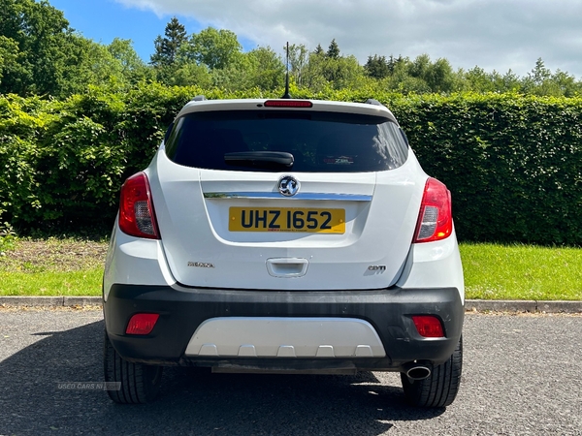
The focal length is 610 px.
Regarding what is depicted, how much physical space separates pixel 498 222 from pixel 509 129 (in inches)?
71.0

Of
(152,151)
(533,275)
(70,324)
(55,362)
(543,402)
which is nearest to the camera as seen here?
(543,402)

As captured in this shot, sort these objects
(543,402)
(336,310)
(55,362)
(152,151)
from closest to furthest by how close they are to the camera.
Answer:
(336,310)
(543,402)
(55,362)
(152,151)

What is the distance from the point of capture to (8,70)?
50.7 metres

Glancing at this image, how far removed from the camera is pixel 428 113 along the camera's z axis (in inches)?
460

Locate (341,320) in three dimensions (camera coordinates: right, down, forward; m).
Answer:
(0.25, 0.50, 2.98)

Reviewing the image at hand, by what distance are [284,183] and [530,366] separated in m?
2.94

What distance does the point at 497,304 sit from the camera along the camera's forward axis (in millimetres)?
7199

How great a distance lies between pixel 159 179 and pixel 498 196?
966 cm

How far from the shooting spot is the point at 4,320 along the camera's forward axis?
6.30m

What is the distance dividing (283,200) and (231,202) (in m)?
0.27

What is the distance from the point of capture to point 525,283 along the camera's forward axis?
8148 millimetres

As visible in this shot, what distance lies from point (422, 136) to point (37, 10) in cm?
5218

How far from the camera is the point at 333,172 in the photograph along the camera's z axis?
3197mm

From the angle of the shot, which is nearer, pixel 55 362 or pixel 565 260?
pixel 55 362

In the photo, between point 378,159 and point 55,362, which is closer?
point 378,159

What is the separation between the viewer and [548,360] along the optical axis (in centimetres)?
504

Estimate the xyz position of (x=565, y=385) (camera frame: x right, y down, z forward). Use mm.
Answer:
(1977, 1207, 4375)

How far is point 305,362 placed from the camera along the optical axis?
3061 mm

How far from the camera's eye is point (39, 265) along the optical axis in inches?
352

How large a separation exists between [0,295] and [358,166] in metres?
5.53

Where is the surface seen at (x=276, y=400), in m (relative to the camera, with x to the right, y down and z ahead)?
(-0.09, 1.18, 3.91)

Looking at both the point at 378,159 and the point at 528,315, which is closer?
the point at 378,159
